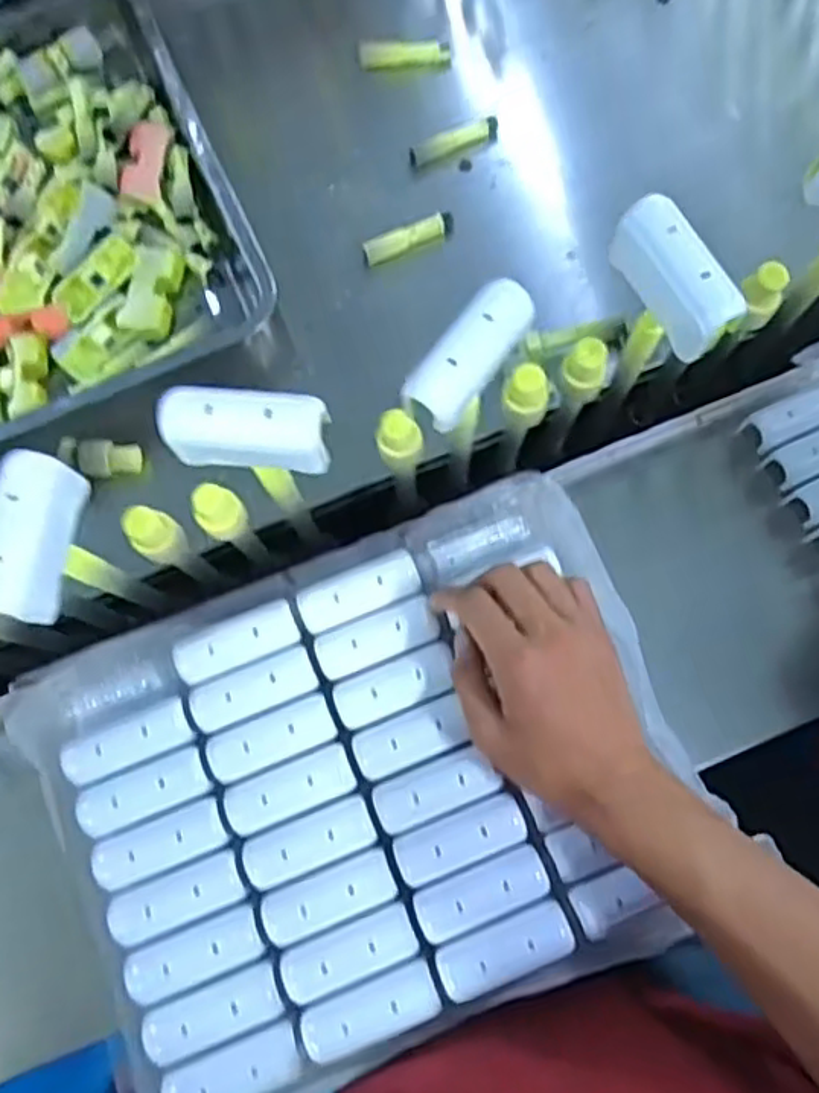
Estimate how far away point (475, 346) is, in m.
0.400
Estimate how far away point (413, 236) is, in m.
0.702
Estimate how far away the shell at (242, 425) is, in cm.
41.0
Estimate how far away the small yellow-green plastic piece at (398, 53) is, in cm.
75.8
